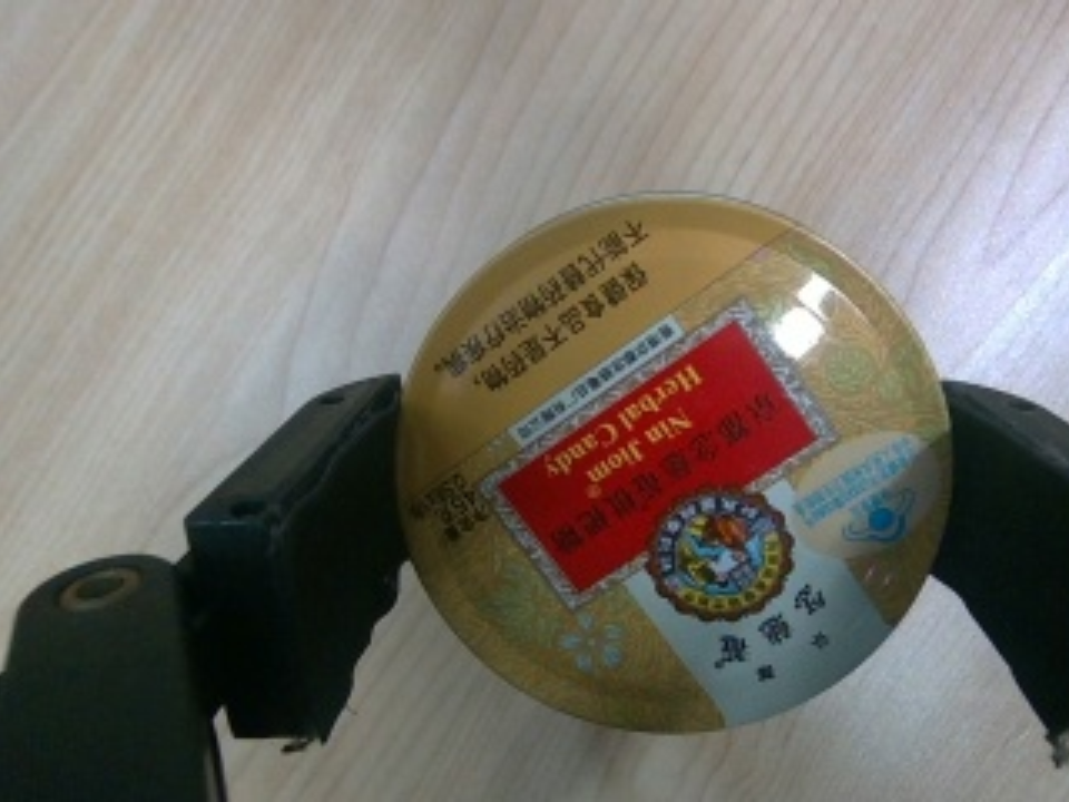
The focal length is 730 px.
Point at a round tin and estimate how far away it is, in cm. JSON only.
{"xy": [673, 459], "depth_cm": 8.6}
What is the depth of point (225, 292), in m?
0.18
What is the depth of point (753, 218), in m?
0.08
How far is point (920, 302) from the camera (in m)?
0.16
